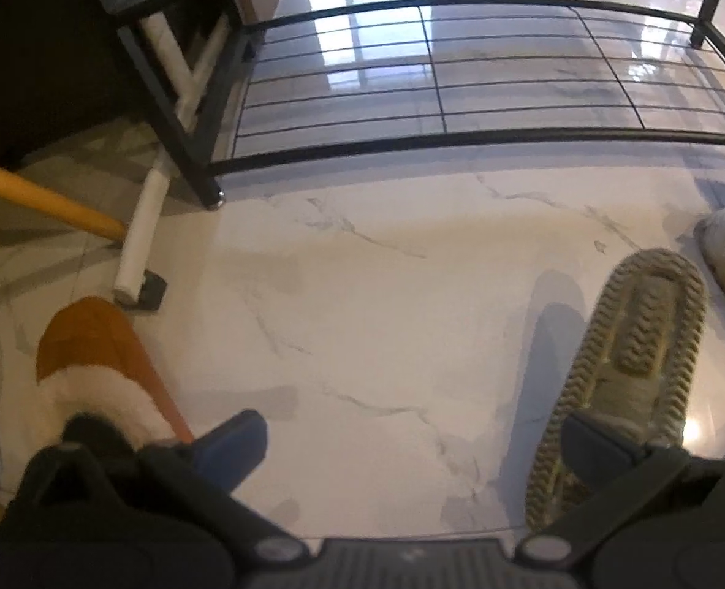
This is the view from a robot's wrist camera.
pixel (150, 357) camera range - 43.4 cm.
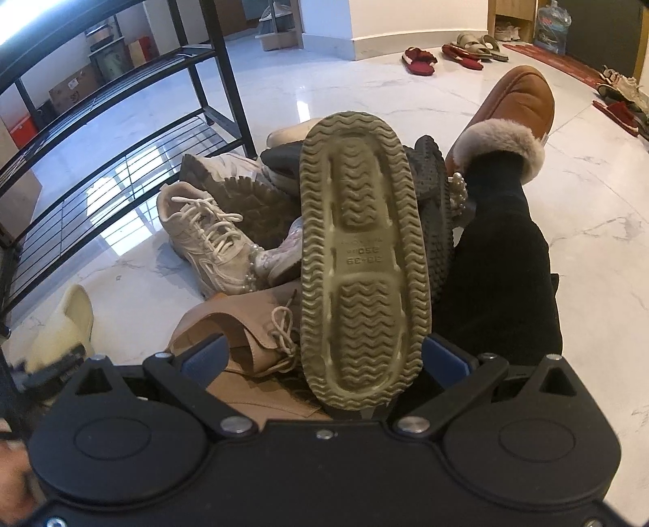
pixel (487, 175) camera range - 38.6 cm.
